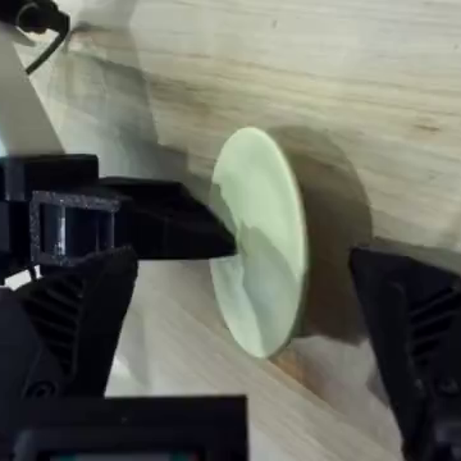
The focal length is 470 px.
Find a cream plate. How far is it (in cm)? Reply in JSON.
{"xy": [255, 200], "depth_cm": 23.5}
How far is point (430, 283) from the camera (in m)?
0.177
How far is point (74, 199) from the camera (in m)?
0.230
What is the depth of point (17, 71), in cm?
28.8
